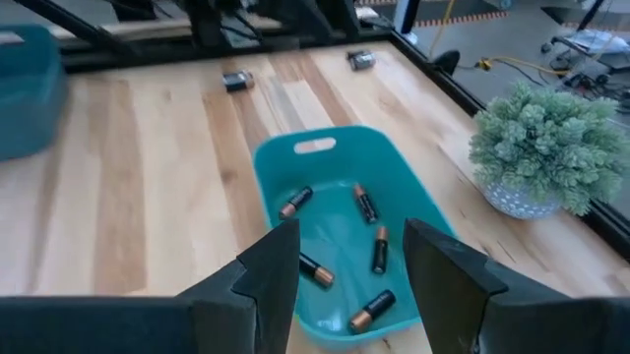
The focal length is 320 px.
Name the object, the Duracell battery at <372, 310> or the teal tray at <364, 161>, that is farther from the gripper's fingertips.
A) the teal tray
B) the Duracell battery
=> A
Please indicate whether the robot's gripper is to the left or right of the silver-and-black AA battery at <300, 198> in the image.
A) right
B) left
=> A
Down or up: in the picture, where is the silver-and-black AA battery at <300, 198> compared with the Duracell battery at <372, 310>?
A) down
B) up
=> B
